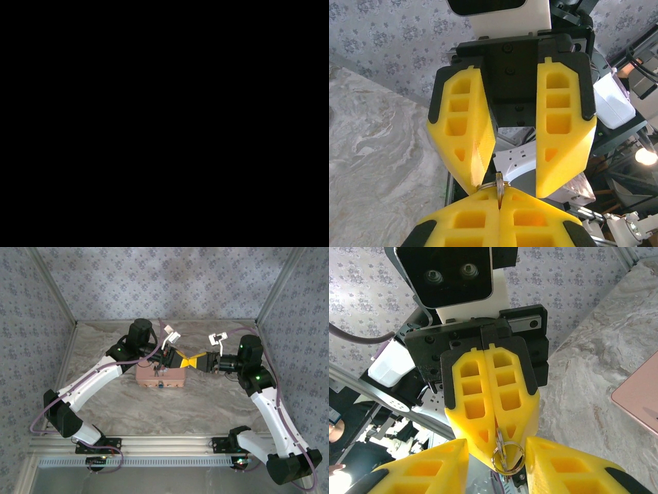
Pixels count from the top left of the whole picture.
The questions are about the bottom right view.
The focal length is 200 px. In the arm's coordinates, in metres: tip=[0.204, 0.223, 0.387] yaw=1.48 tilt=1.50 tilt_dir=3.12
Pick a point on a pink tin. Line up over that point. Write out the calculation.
Pink tin: at (640, 401)
Where the gripper would land: (496, 446)
Error right in the image ≈ 0.074 m
Error up in the image ≈ 0.203 m
Image right, in the arm's axes = (cos(yaw), sin(yaw)) = (cos(1.48), sin(1.48)) = (0.091, 0.996)
Image up, in the arm's axes = (-sin(yaw), cos(yaw)) = (-0.996, 0.091)
Move = error right * image right + error up * image up = 0.074 * (0.091, 0.996) + 0.203 * (-0.996, 0.091) = (-0.195, 0.092) m
Target = tip + move = (0.204, 0.223) + (-0.195, 0.092) = (0.009, 0.315) m
Distance to move = sqrt((-0.195)^2 + 0.092^2) = 0.216 m
Lined up before the move (within 0.02 m)? 0.216 >= 0.02, so no
